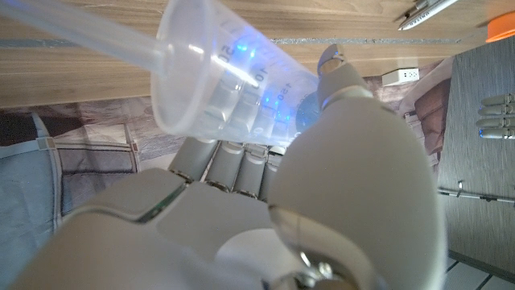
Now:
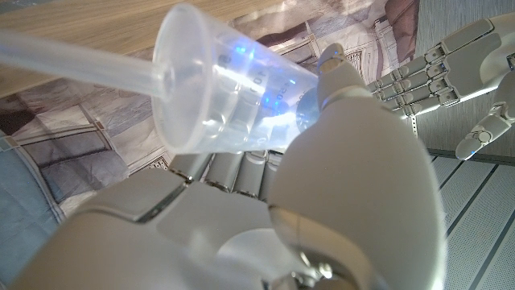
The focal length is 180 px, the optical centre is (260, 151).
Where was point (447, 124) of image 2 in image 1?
[469, 227]
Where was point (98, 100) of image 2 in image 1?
[142, 124]
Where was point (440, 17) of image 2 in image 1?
[460, 121]
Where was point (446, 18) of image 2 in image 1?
[466, 124]
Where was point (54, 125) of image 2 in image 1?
[95, 137]
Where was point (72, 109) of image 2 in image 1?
[116, 127]
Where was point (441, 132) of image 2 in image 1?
[463, 235]
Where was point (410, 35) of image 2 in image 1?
[438, 133]
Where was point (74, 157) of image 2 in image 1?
[99, 172]
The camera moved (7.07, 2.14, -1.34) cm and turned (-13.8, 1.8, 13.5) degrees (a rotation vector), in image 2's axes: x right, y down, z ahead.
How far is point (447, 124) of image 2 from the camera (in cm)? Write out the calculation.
In image 1: (469, 227)
Lens distortion: small, but non-square pixels can throw off triangulation
Depth ≈ 181.0 cm
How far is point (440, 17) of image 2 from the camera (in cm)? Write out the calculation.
In image 1: (460, 121)
Lens distortion: small, but non-square pixels can throw off triangulation
Depth ≈ 157.4 cm
